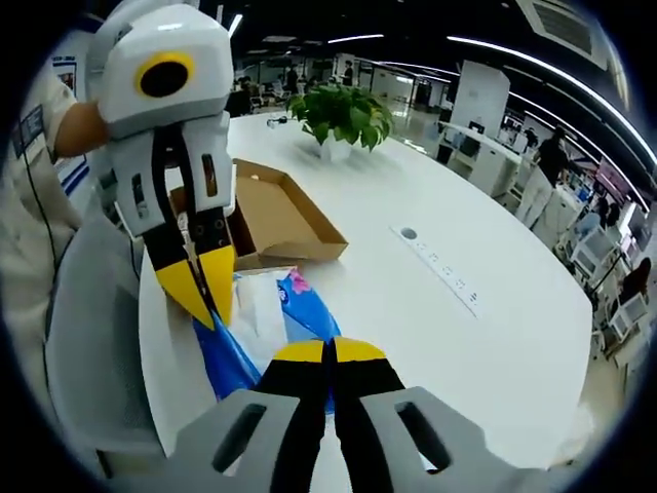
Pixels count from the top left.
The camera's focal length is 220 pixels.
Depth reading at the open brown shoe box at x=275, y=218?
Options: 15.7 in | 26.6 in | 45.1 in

15.7 in

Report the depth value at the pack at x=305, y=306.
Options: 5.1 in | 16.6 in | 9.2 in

5.1 in

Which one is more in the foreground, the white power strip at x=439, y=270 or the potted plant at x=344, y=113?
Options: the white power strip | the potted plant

the white power strip

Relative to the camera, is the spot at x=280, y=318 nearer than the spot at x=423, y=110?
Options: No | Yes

Yes

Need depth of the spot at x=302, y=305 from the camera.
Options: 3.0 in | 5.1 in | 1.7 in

5.1 in

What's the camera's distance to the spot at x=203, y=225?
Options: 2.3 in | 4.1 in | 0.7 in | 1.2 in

4.1 in

